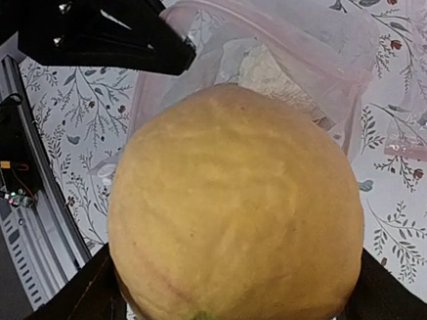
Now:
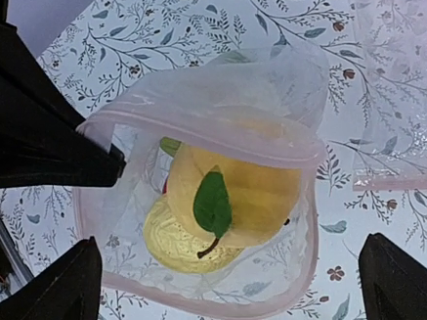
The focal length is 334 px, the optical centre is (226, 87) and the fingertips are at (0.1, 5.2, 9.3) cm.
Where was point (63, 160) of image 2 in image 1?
[139, 46]
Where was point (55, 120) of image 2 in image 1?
[143, 3]
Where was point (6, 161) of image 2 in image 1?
[84, 41]
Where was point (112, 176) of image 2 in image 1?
[182, 64]
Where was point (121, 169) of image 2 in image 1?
[191, 59]
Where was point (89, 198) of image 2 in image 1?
[150, 91]
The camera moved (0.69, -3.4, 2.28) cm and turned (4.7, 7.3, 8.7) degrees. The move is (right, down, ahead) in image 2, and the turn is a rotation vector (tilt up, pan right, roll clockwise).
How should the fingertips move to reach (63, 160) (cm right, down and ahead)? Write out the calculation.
In image 1: (139, 46)
Lens distortion: too large to triangulate
Depth ~ 13.1 cm
Right of the camera ~ -7.1 cm
Down from the camera ~ 3.2 cm
Offset = (right, down, depth) - fingertips = (-7.1, 3.2, 13.1) - (0.1, 5.2, 9.3) = (-7.2, -2.0, 3.8) cm
Would closing now pinch that exact spot? no
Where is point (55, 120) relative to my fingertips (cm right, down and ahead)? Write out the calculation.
In image 1: (143, 3)
Lens distortion: too large to triangulate
Depth ~ 11.6 cm
Right of the camera ~ -6.5 cm
Down from the camera ~ 1.3 cm
Offset = (right, down, depth) - fingertips = (-6.5, 1.3, 11.6) - (0.1, 5.2, 9.3) = (-6.6, -3.9, 2.3) cm
Would closing now pinch that exact spot? no
